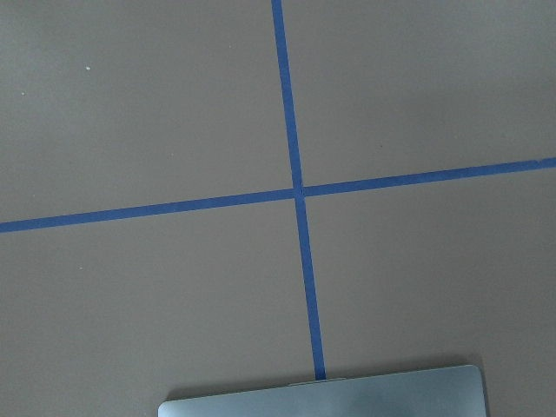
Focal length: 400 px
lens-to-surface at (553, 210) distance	38.8 cm
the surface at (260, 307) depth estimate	39.3 cm
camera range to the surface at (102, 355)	39.4 cm
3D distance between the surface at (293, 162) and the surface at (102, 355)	26.6 cm
